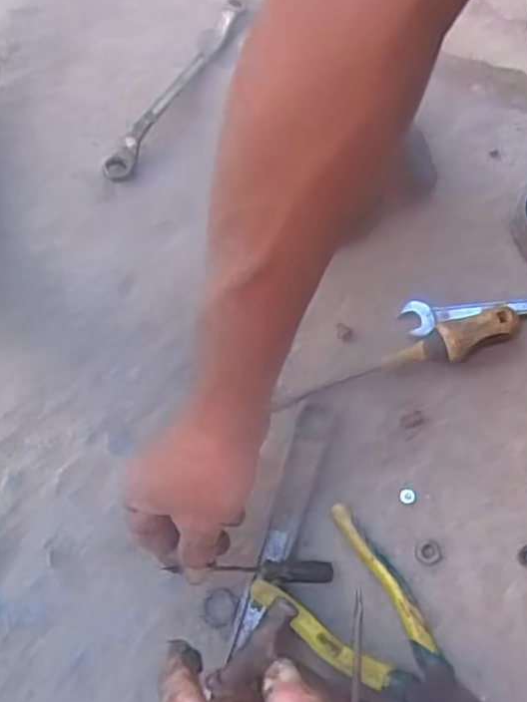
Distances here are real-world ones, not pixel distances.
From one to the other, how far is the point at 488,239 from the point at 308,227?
0.333 m

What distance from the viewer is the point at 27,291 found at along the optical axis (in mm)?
589

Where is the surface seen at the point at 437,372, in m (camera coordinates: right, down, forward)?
(0.144, 0.019, 0.551)

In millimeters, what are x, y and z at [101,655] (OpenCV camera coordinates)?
(-116, 220, 480)

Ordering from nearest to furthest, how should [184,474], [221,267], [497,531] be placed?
[221,267], [184,474], [497,531]

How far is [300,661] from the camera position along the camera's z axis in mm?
461

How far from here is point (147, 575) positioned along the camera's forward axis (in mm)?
499

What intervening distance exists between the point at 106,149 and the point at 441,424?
1.271ft

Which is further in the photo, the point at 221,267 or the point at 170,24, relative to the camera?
the point at 170,24

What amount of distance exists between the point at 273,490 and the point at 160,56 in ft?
1.452

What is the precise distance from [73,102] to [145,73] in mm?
76

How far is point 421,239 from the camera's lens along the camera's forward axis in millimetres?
603

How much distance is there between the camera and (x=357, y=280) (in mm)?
584

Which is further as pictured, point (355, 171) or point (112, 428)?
point (112, 428)

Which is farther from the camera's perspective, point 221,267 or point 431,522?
point 431,522

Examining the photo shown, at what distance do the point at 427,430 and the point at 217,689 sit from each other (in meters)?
0.250

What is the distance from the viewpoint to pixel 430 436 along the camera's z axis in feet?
1.762

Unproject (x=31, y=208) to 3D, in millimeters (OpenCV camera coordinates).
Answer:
(-204, -124, 619)

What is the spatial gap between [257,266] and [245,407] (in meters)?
0.088

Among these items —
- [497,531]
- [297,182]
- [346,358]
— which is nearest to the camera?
[297,182]

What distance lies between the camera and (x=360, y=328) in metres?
0.565

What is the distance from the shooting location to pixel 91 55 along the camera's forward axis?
0.686 meters

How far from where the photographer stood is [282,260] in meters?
0.329
